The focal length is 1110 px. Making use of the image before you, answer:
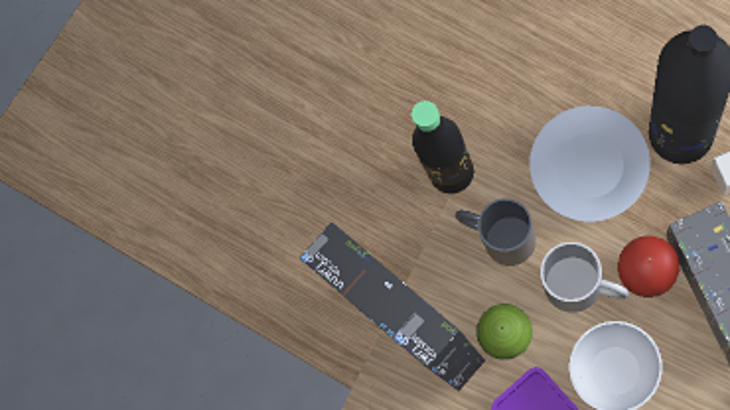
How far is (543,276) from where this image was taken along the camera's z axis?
1341 millimetres

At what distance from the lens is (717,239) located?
52.09 inches

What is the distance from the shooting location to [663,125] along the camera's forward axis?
131.7cm

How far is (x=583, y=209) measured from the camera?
142.1 cm

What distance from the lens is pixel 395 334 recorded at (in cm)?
116.5

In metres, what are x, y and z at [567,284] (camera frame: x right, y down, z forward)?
(0.259, 0.102, 1.409)

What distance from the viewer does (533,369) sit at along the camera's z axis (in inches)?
54.11

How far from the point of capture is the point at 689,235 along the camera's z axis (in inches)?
52.42

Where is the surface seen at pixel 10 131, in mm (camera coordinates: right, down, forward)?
(-469, -96, 1622)

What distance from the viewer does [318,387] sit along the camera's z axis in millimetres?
2179

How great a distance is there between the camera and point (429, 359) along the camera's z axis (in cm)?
115.1

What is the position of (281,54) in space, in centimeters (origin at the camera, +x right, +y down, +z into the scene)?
(-10.9, -20.4, 157.4)
